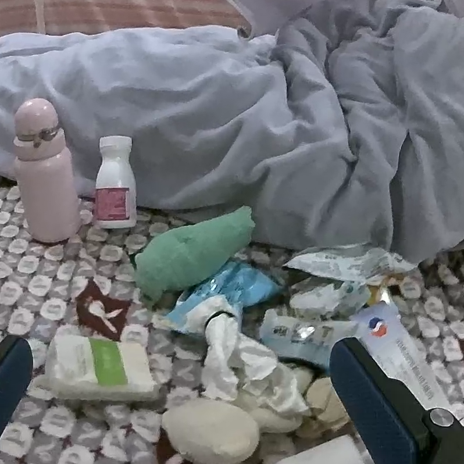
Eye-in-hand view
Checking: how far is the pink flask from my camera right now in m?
0.347 m
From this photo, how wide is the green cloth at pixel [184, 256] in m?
0.053 m
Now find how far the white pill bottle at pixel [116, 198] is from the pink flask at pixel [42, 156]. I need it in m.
0.099 m
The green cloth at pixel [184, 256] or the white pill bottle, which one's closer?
the green cloth
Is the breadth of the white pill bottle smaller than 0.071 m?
yes
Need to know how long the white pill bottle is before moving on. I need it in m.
0.110 m
